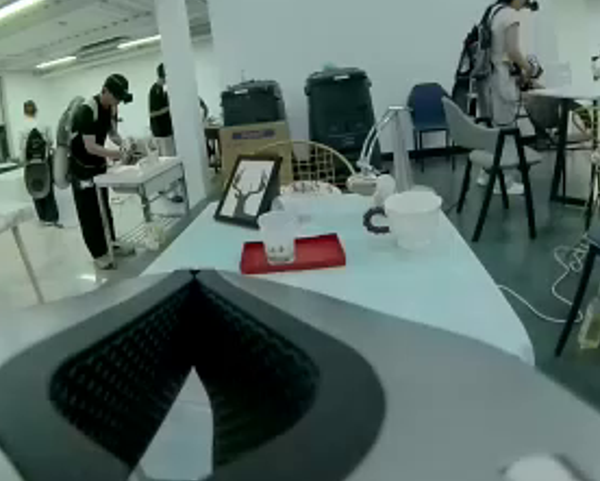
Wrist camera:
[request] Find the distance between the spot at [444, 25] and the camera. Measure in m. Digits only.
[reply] 2.94
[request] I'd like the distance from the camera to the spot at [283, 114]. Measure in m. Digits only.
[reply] 2.99
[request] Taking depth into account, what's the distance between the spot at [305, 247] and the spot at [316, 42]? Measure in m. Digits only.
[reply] 3.07
